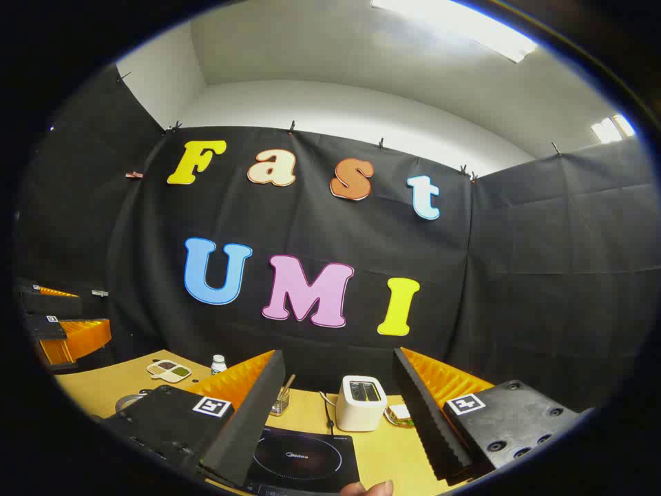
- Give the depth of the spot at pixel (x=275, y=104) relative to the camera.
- 140.9cm
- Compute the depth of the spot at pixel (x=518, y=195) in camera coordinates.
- 85.8cm
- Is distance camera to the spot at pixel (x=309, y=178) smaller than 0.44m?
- Nope
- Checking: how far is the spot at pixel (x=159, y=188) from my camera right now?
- 92.9cm
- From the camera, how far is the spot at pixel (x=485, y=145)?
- 177.6cm
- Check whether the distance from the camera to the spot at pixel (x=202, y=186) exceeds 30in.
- Yep
